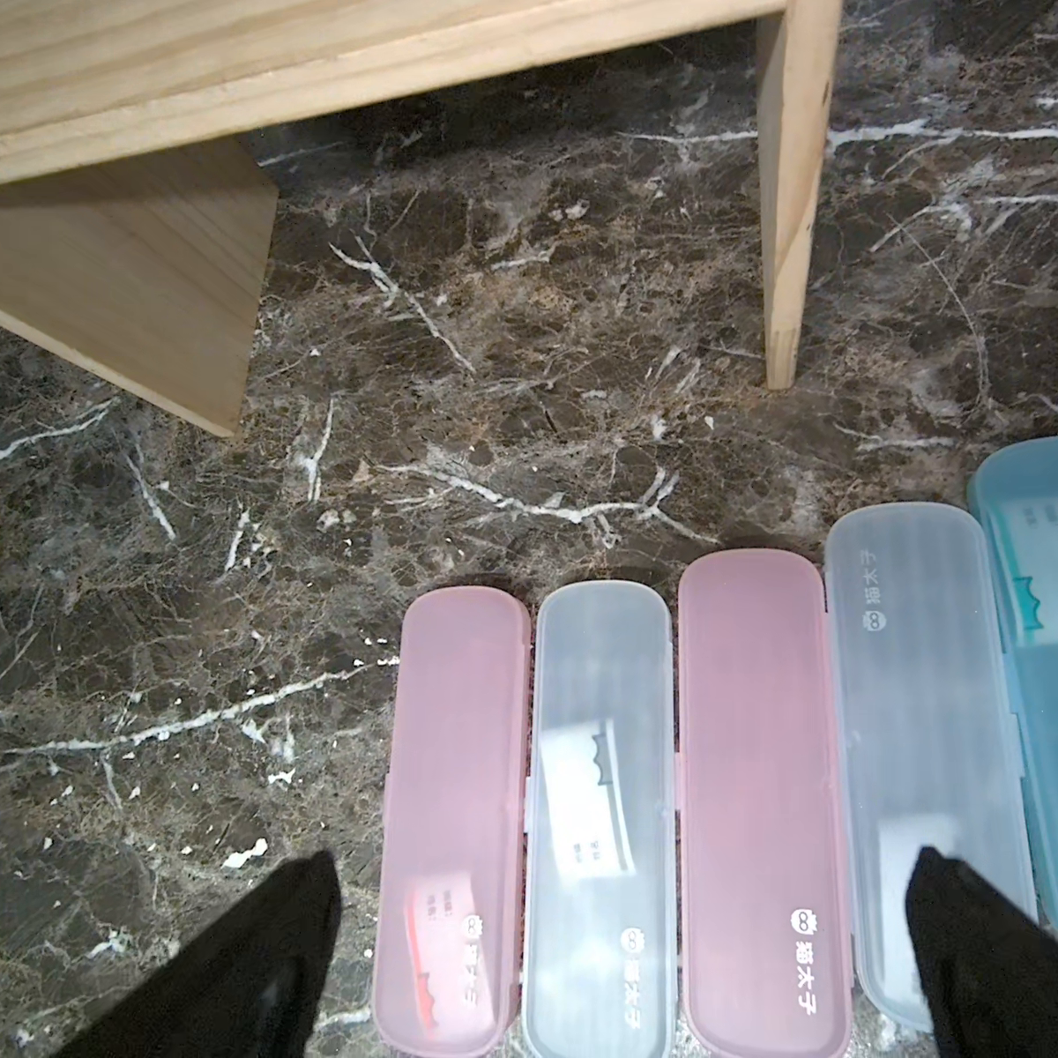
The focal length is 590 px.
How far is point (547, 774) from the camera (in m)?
0.317
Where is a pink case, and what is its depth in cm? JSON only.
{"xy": [767, 945], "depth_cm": 27.1}
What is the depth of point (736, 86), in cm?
40.4
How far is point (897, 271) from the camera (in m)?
0.349
